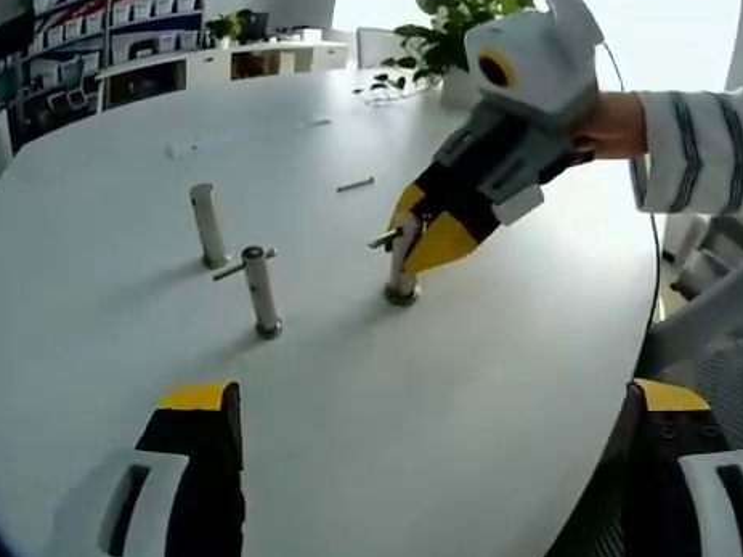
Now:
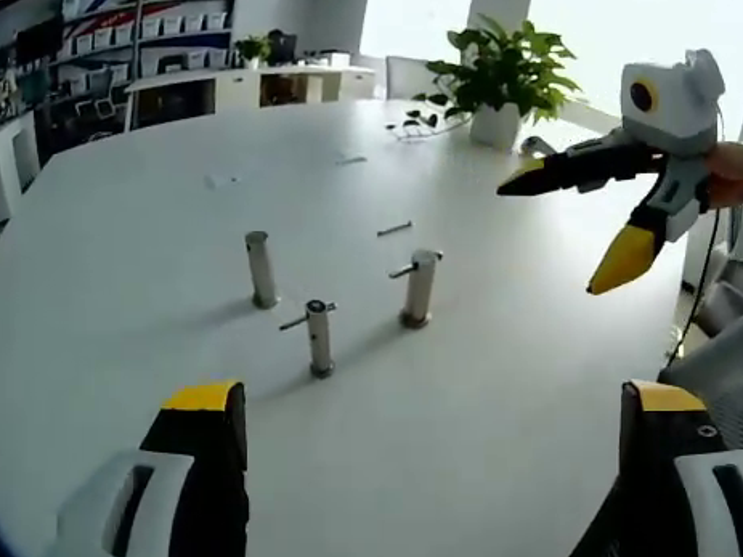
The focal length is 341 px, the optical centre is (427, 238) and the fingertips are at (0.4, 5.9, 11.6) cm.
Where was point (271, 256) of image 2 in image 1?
[216, 209]
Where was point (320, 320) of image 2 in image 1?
[258, 268]
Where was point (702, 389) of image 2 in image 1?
[687, 360]
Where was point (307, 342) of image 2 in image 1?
[248, 296]
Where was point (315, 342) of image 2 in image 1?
[256, 296]
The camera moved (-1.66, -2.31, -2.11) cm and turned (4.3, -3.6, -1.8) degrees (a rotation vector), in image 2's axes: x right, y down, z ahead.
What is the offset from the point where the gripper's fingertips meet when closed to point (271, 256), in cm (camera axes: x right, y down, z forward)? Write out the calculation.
In image 1: (216, 209)
Lens distortion: too large to triangulate
Depth ≈ 25.6 cm
Right of the camera ≈ -12.7 cm
Down from the camera ≈ 1.4 cm
From the fingertips = (right, down, depth) − fingertips = (-12.7, 1.4, 25.6) − (0.4, 5.9, 11.6) = (-13.1, -4.5, 14.0) cm
If I closed now, would that point be between the fingertips? no
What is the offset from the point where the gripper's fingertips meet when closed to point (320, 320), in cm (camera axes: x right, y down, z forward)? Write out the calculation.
In image 1: (258, 268)
Lens distortion: too large to triangulate
Depth ≈ 19.3 cm
Right of the camera ≈ -6.4 cm
Down from the camera ≈ 4.9 cm
From the fingertips = (right, down, depth) − fingertips = (-6.4, 4.9, 19.3) − (0.4, 5.9, 11.6) = (-6.8, -1.0, 7.7) cm
If I closed now, would that point be between the fingertips? no
